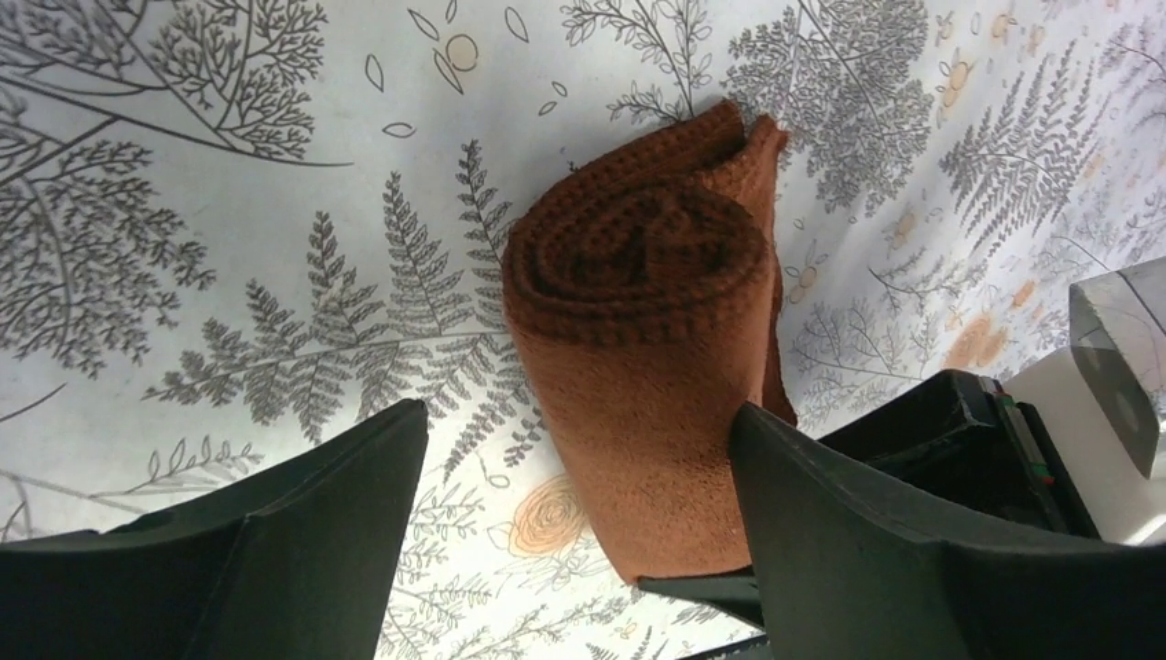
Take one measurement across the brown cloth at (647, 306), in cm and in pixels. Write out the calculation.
Physical size ≈ 14.0 cm
Endpoints: (643, 137), (655, 576)
Size in the image = √((655 − 643)² + (576 − 137)²) = 439 px
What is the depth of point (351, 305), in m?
0.141
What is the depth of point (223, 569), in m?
0.066
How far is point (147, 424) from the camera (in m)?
0.128
